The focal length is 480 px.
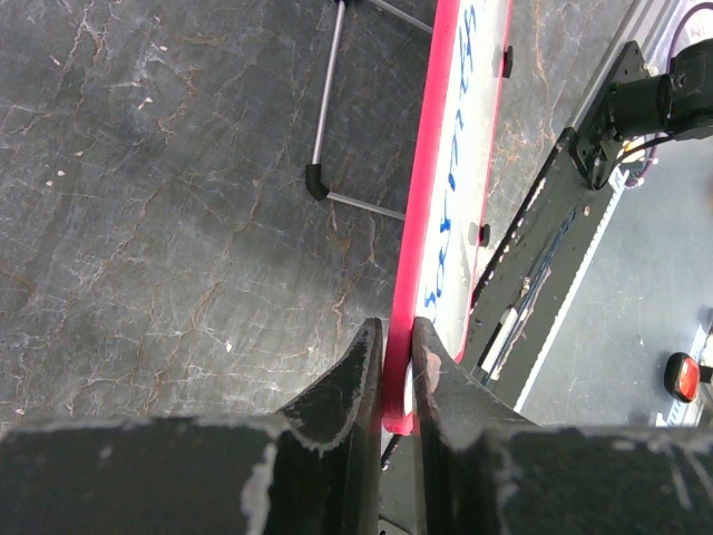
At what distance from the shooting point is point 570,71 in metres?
0.504

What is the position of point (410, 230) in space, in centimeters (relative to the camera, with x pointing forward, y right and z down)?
(13.2, 1.5, -1.0)

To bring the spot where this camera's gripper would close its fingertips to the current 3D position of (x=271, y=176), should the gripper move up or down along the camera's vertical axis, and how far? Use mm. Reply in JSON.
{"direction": "up", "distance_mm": 79}

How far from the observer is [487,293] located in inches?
17.50

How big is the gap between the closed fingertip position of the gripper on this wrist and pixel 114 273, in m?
0.193

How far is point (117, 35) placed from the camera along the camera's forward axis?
27.2 cm

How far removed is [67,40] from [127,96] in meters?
0.035

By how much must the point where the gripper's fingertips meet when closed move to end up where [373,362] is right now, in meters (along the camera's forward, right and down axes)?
(-0.038, -0.009, 0.003)

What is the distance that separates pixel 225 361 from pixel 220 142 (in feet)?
0.447

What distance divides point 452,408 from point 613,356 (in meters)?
0.590

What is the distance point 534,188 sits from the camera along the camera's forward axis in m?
0.480

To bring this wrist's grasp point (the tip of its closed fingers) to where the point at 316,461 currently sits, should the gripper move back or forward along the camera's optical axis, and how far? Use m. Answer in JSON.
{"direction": "back", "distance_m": 0.104}

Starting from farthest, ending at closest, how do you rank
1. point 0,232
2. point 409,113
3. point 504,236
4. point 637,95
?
point 637,95 → point 504,236 → point 409,113 → point 0,232

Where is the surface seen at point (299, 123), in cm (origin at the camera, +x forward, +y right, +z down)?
(33.2, -3.8, -9.8)

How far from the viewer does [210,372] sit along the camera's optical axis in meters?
0.307

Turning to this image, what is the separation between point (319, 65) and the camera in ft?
1.110

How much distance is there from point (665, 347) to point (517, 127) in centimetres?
44.3

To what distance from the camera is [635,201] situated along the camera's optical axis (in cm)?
59.4

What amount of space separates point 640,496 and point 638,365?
70.3 centimetres

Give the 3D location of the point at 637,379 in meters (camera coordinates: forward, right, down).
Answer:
(0.621, 0.384, 0.153)

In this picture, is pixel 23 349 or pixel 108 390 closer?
pixel 23 349

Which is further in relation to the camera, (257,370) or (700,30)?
(700,30)

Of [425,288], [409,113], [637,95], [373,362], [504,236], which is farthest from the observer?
[637,95]

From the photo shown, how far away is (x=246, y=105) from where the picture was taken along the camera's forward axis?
0.312m

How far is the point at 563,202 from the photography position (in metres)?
0.504

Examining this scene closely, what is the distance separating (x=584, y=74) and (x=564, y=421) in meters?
0.394
